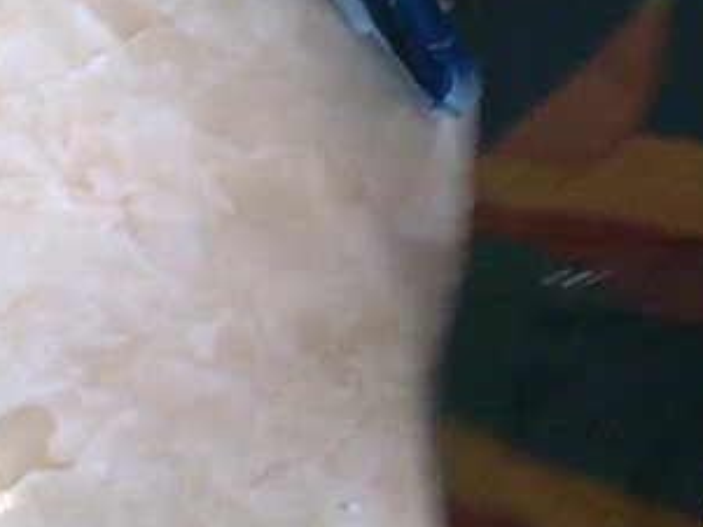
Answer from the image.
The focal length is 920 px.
Out of the spot at pixel (701, 339) and the spot at pixel (379, 78), the one further from the camera is the spot at pixel (379, 78).
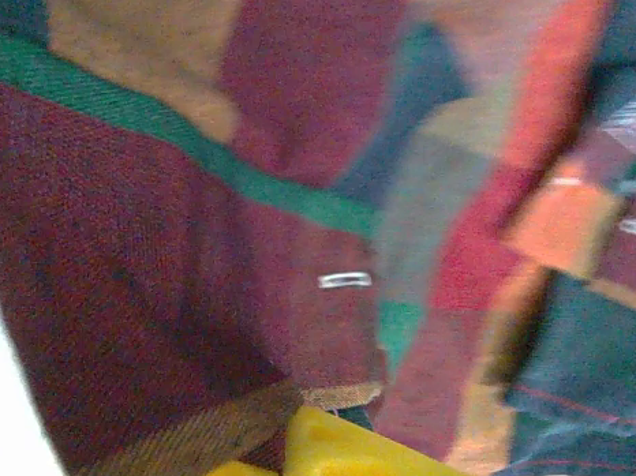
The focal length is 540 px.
Out of the spot at pixel (415, 318) and the spot at pixel (472, 74), the one further from the camera is the spot at pixel (415, 318).
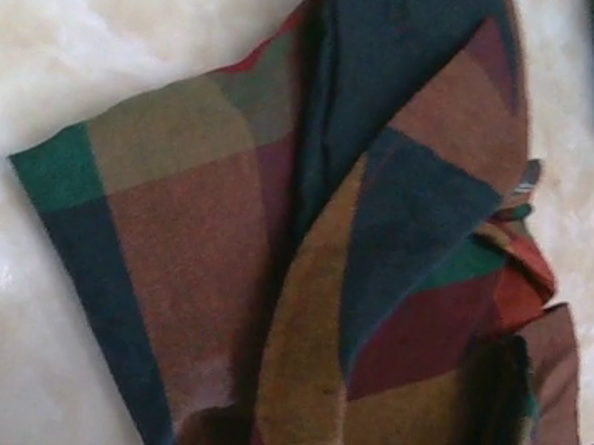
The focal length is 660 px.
Out of the spot at pixel (159, 149) and the spot at pixel (425, 402), the one further from the camera is the spot at pixel (425, 402).
